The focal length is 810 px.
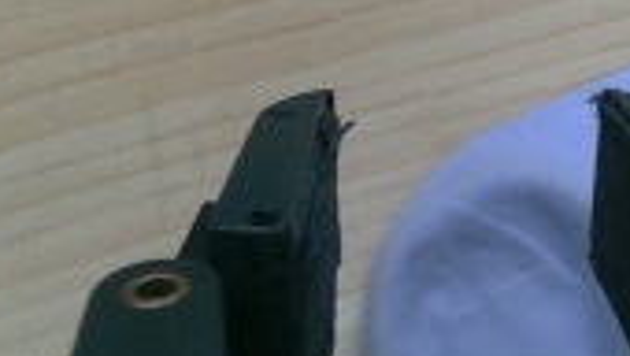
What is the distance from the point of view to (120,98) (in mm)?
179

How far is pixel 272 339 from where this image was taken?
0.264 ft

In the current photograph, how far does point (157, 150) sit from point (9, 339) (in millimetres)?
46

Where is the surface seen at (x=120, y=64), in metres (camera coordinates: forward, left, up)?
(0.183, 0.043, 0.026)

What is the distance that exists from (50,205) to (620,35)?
132 mm

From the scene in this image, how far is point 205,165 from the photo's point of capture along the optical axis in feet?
0.561

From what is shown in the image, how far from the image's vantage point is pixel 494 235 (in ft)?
0.496

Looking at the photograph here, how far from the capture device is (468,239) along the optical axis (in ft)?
0.496

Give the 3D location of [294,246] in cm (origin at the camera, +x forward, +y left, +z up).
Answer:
(7.8, 0.2, -0.6)

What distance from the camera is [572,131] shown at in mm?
168

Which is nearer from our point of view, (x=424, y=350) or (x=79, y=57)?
(x=424, y=350)

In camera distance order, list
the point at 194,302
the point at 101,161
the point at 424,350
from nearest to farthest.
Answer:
the point at 194,302 → the point at 424,350 → the point at 101,161

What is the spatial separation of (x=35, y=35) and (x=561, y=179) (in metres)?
0.121

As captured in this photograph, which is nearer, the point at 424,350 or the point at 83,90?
the point at 424,350

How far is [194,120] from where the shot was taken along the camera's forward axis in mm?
176

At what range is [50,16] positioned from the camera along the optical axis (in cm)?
19.0

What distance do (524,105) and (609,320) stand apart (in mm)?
52

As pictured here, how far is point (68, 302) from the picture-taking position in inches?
6.26

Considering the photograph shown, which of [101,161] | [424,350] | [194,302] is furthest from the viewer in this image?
[101,161]

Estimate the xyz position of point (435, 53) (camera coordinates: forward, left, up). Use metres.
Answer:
(0.182, -0.028, 0.029)

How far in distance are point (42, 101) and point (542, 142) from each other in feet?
0.354

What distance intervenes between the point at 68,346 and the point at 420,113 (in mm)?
84
